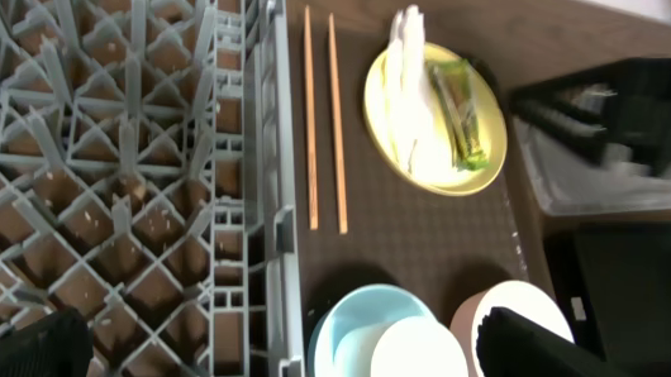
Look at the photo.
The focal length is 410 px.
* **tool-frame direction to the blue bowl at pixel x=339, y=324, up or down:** Down
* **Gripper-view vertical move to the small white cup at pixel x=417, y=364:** Down
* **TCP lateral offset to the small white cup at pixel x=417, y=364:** Right: 3.8 inches
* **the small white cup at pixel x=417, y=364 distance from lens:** 11.2 inches
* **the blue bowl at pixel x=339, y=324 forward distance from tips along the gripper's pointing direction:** 6.8 inches
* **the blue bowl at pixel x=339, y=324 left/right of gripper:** Right
